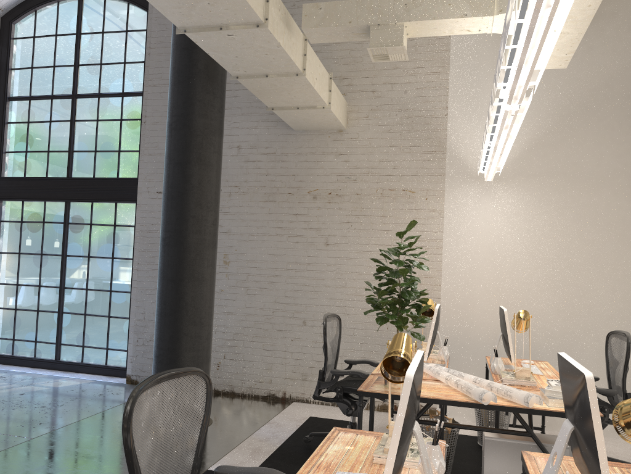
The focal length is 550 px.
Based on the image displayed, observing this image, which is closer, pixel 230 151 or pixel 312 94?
pixel 312 94

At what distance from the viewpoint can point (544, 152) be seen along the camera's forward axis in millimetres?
5468

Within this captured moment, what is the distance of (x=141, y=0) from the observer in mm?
7034

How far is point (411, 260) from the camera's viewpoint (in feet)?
11.5

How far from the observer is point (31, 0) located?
7465 millimetres

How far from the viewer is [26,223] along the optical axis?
7.38 m

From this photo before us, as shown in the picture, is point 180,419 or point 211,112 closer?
point 180,419

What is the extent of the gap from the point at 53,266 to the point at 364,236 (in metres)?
4.23

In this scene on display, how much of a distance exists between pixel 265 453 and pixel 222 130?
113 inches

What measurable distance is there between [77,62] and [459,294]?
5743mm

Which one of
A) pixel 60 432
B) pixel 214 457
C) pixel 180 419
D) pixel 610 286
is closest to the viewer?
pixel 180 419

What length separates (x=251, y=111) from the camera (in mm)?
6292

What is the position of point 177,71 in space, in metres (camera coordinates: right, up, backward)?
(-1.26, 1.58, -4.96)

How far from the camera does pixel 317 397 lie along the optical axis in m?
4.32

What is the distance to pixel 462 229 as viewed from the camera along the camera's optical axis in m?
5.63

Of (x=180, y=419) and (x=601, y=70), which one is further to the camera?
(x=601, y=70)

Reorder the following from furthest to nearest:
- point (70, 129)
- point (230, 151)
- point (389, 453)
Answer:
point (70, 129) > point (230, 151) > point (389, 453)

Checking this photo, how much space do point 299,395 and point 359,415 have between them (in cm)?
272

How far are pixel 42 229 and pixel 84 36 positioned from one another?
263 cm

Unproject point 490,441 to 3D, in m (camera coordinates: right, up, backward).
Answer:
(1.10, -1.23, -3.44)

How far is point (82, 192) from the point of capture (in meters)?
7.11

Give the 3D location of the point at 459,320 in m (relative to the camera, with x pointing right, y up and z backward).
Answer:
(1.47, -0.76, -5.60)

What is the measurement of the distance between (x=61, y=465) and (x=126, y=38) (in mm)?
5381
